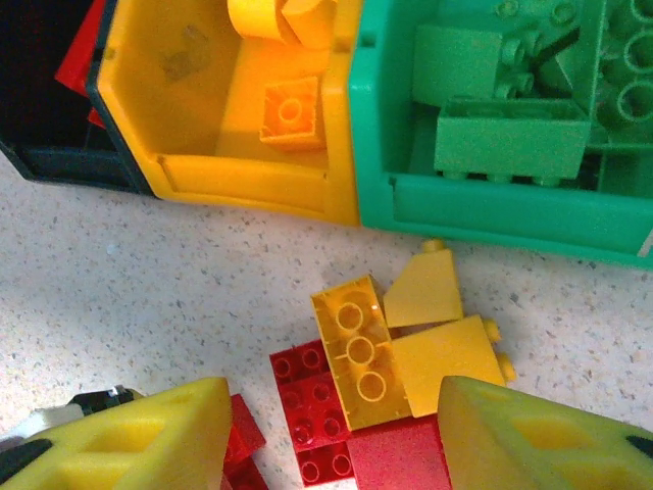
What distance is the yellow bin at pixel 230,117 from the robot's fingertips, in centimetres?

approx. 20.3 centimetres

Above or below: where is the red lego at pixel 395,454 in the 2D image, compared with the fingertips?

below

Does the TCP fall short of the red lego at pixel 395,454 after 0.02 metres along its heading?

yep

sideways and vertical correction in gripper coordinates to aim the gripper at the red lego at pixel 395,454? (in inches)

1.0 inches to the right; 2.9 inches down

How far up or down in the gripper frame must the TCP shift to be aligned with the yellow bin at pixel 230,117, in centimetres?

3.6 centimetres up

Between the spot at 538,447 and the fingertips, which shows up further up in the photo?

the fingertips

